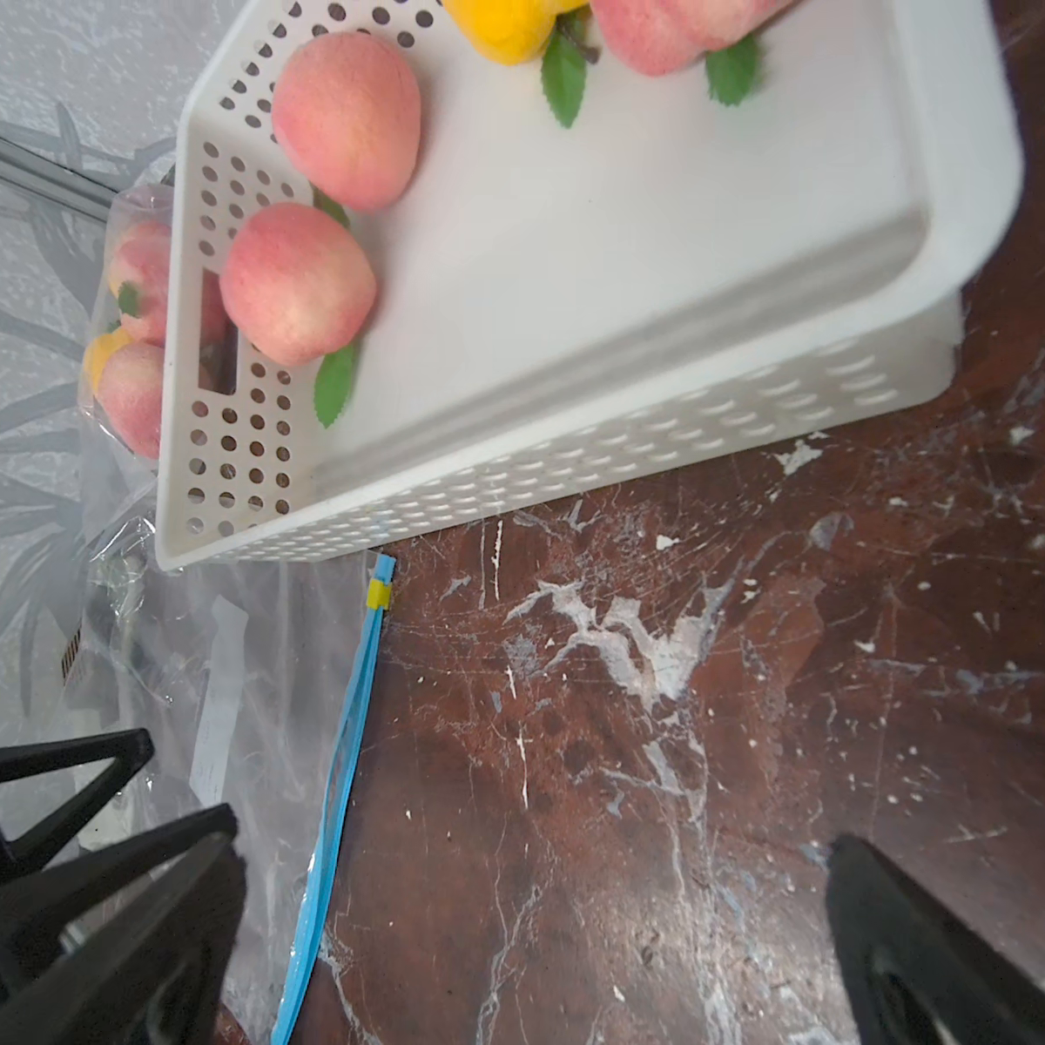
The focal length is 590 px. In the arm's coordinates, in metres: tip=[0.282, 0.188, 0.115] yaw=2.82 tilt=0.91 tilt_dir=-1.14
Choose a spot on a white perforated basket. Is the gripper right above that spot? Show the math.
White perforated basket: at (672, 285)
Where the gripper would land: (772, 753)
Offset right in the image: about -0.025 m
Offset up in the image: about 0.149 m
Image right, in the arm's axes = (cos(yaw), sin(yaw)) = (cos(2.82), sin(2.82)) = (-0.949, 0.316)
Image up, in the arm's axes = (-sin(yaw), cos(yaw)) = (-0.316, -0.949)
Move = offset right * image right + offset up * image up = -0.025 * (-0.949, 0.316) + 0.149 * (-0.316, -0.949) = (-0.023, -0.149) m
Goal = tip + move = (0.282, 0.188) + (-0.023, -0.149) = (0.259, 0.039) m
Distance to move = sqrt((-0.023)^2 + (-0.149)^2) = 0.151 m
Lined up (within 0.02 m)? 0.151 >= 0.02, so no
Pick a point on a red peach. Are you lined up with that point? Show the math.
Red peach: at (132, 375)
Where the gripper would land: (772, 753)
Offset right in the image: about -0.402 m
Offset up in the image: about 0.195 m
Image right, in the arm's axes = (cos(yaw), sin(yaw)) = (cos(2.82), sin(2.82)) = (-0.949, 0.316)
Image up, in the arm's axes = (-sin(yaw), cos(yaw)) = (-0.316, -0.949)
Move = offset right * image right + offset up * image up = -0.402 * (-0.949, 0.316) + 0.195 * (-0.316, -0.949) = (0.320, -0.312) m
Goal = tip + move = (0.282, 0.188) + (0.320, -0.312) = (0.602, -0.124) m
Distance to move = sqrt(0.320^2 + (-0.312)^2) = 0.447 m
Lined up (within 0.02 m)? 0.447 >= 0.02, so no
